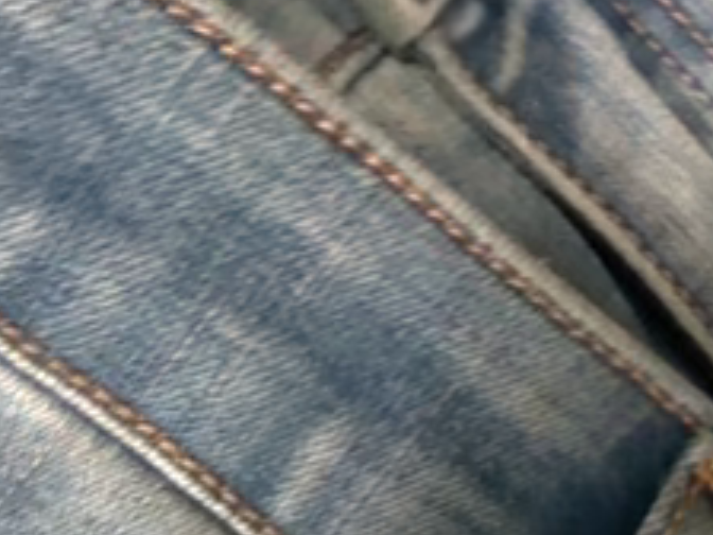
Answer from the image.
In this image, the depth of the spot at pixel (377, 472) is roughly 93 millimeters.
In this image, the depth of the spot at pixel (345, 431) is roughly 93 millimeters.
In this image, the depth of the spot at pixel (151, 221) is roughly 91 millimeters.
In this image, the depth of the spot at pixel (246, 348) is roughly 92 millimeters.
